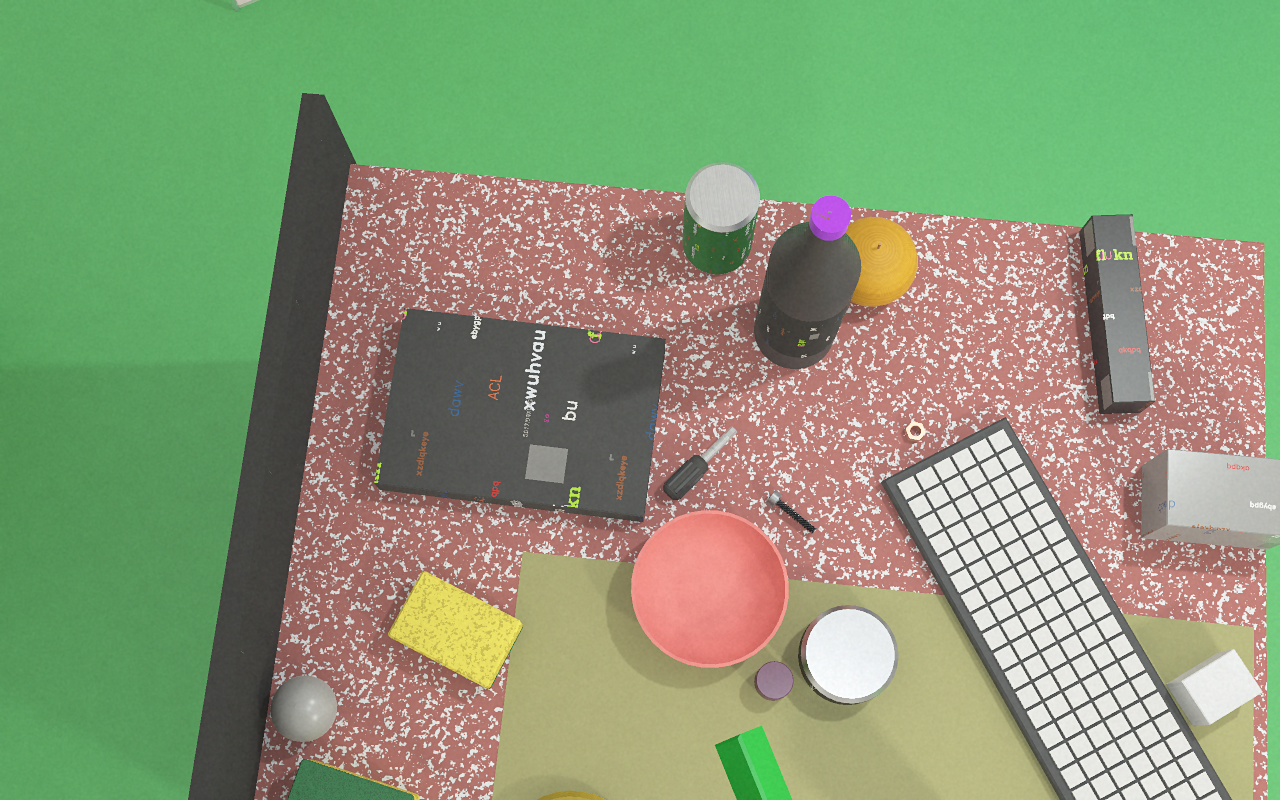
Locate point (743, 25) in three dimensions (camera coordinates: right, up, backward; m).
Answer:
(0.157, 0.568, -2.319)

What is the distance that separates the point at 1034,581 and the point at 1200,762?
20.7 cm

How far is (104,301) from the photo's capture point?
221.6 centimetres

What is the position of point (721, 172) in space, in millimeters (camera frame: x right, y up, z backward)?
(72, 201, -1348)

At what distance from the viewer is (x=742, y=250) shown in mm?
1406

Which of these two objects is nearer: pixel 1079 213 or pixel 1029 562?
pixel 1029 562

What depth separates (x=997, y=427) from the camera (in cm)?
140.0

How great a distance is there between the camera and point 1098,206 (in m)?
2.243

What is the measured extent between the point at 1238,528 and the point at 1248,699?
0.146 m

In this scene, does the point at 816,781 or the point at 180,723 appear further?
the point at 180,723

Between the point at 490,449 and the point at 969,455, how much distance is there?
0.435m

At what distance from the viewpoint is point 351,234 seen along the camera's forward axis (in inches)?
57.68

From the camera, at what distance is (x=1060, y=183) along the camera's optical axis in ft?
7.391

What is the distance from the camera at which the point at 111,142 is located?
227.7cm

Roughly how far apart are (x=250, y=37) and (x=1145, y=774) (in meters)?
1.677

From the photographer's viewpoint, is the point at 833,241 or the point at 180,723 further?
the point at 180,723

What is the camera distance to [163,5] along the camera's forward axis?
2332 millimetres
